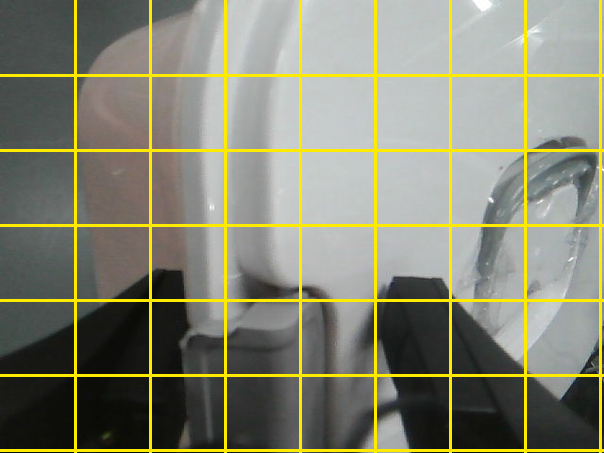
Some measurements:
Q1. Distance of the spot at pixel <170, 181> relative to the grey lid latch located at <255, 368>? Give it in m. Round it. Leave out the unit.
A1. 0.05

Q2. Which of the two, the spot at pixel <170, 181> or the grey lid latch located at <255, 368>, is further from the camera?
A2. spot at pixel <170, 181>

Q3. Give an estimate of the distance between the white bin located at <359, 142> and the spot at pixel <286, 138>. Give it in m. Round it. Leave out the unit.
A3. 0.02

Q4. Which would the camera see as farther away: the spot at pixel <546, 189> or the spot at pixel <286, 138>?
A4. spot at pixel <546, 189>

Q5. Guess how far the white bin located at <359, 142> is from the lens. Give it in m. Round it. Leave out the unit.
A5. 0.10

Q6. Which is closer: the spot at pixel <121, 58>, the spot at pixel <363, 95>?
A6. spot at pixel <363, 95>

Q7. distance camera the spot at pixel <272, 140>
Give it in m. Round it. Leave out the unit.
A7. 0.08

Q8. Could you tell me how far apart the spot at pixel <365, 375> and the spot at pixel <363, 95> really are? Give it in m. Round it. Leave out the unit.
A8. 0.07

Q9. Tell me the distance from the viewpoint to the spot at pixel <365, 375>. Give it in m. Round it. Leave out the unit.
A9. 0.11

